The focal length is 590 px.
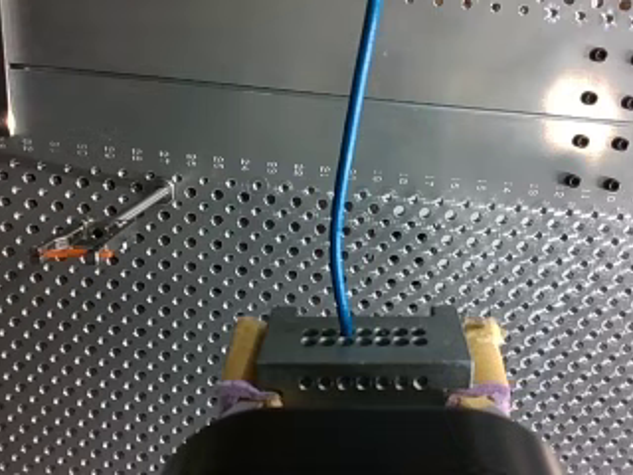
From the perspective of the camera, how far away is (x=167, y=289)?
0.488 metres

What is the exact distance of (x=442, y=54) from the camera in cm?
42.1

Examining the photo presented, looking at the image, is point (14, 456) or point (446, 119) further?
point (14, 456)

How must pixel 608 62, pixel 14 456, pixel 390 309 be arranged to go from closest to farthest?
pixel 608 62, pixel 390 309, pixel 14 456

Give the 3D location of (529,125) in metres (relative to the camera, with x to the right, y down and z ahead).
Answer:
(0.156, -0.082, 0.431)

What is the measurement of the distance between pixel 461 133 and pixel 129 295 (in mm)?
291

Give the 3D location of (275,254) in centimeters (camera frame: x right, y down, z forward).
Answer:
(-3.2, 1.3, 47.1)

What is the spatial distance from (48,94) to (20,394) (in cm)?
25.2

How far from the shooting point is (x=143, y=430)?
52.3cm

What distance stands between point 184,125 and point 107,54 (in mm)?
69

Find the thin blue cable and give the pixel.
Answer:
[341, 198]

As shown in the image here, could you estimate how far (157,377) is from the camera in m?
0.507

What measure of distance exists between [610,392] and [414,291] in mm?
193

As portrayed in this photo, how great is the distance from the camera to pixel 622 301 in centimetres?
46.6

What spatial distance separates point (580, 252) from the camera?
0.456 metres

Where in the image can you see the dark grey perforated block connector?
(366,365)

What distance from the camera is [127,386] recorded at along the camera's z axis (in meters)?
0.513

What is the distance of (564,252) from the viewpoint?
45.7cm

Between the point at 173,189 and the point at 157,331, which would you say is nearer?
the point at 173,189
